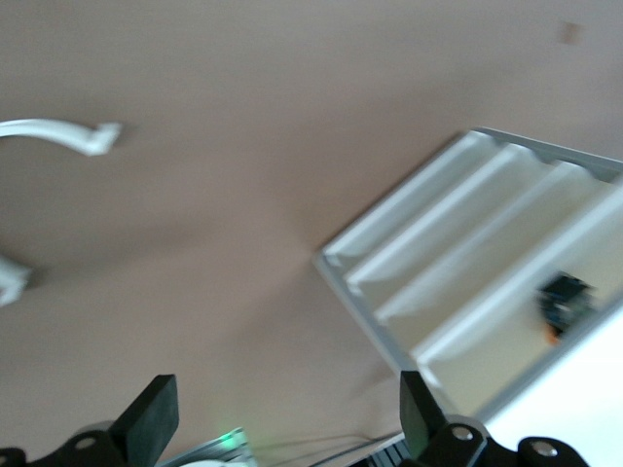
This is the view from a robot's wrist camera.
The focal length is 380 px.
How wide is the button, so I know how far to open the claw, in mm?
43
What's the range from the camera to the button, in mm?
309
